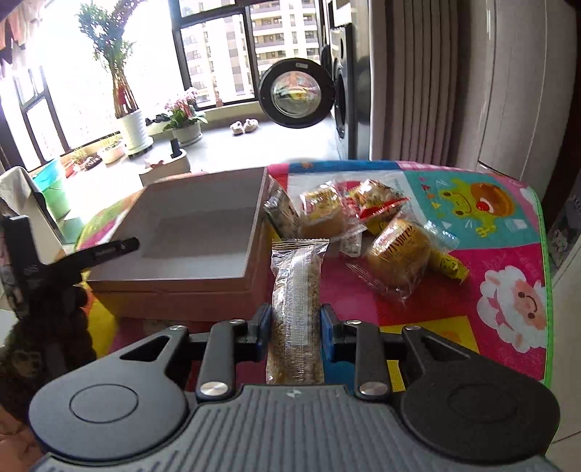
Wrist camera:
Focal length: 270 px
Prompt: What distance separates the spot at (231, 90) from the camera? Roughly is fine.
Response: 2.3 m

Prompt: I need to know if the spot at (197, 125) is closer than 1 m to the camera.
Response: no

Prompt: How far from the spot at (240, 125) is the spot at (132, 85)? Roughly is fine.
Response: 1.2 m

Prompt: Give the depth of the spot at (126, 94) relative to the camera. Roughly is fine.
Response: 1.9 m

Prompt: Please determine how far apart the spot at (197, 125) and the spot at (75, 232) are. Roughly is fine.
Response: 1.4 m

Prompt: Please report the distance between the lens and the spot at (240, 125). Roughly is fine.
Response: 2.2 m

